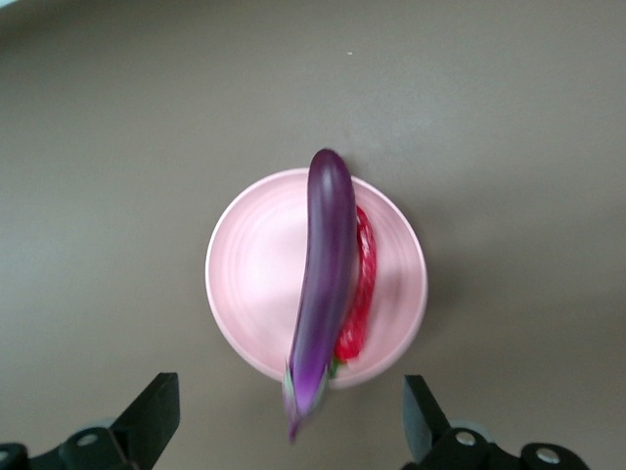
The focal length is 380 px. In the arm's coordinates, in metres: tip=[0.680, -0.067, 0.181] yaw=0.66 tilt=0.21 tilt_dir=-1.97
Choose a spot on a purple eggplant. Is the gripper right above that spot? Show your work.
Purple eggplant: pixel (331, 242)
Spot straight below the gripper: (333, 289)
Offset right in the picture ≈ 0.000 m
Offset up in the picture ≈ 0.037 m
Picture right, in the arm's axes = (cos(yaw), sin(yaw)) = (cos(0.66), sin(0.66)) = (0.790, 0.613)
Picture up, in the arm's axes = (-sin(yaw), cos(yaw)) = (-0.613, 0.790)
Move = offset right × picture right + offset up × picture up = 0.000 × (0.790, 0.613) + 0.037 × (-0.613, 0.790) = (-0.023, 0.029) m
Target = tip + move = (0.680, -0.067) + (-0.023, 0.029) = (0.657, -0.038) m
Distance to move = √((-0.023)² + 0.029²) = 0.037 m
Lined up (within 0.02 m)? 0.037 ≥ 0.02, so no
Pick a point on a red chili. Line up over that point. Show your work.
Red chili: pixel (353, 335)
Spot straight below the gripper: (333, 289)
Offset right in the picture ≈ 0.013 m
Offset up in the picture ≈ -0.054 m
Picture right, in the arm's axes = (cos(yaw), sin(yaw)) = (cos(0.66), sin(0.66)) = (0.790, 0.613)
Picture up, in the arm's axes = (-sin(yaw), cos(yaw)) = (-0.613, 0.790)
Move = offset right × picture right + offset up × picture up = 0.013 × (0.790, 0.613) + (-0.054) × (-0.613, 0.790) = (0.043, -0.035) m
Target = tip + move = (0.680, -0.067) + (0.043, -0.035) = (0.723, -0.102) m
Distance to move = √(0.043² + (-0.035)²) = 0.055 m
Lined up before the move (within 0.02 m)? 0.055 ≥ 0.02, so no
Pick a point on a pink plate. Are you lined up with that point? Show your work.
Pink plate: pixel (257, 245)
Spot straight below the gripper: (333, 289)
Offset right in the picture ≈ -0.078 m
Offset up in the picture ≈ 0.020 m
Picture right, in the arm's axes = (cos(yaw), sin(yaw)) = (cos(0.66), sin(0.66)) = (0.790, 0.613)
Picture up, in the arm's axes = (-sin(yaw), cos(yaw)) = (-0.613, 0.790)
Move = offset right × picture right + offset up × picture up = -0.078 × (0.790, 0.613) + 0.020 × (-0.613, 0.790) = (-0.074, -0.032) m
Target = tip + move = (0.680, -0.067) + (-0.074, -0.032) = (0.606, -0.099) m
Distance to move = √((-0.074)² + (-0.032)²) = 0.081 m
Lined up (within 0.02 m)? 0.081 ≥ 0.02, so no
